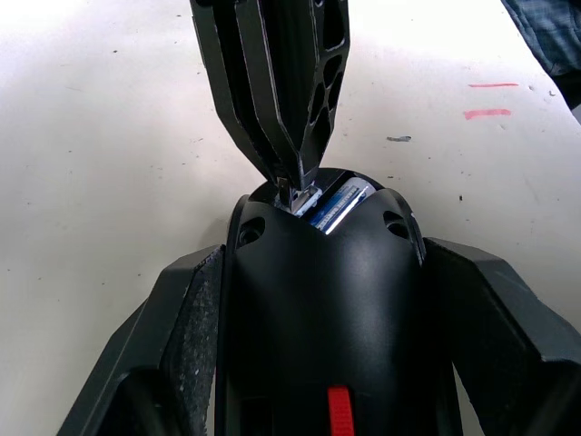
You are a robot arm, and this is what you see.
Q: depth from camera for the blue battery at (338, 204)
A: 3.9 inches
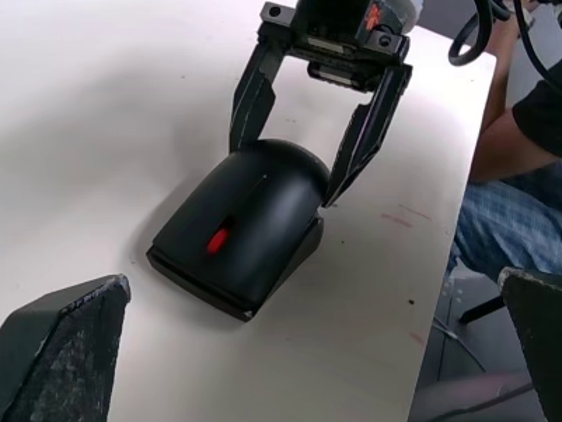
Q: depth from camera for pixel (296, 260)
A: 10.4 inches
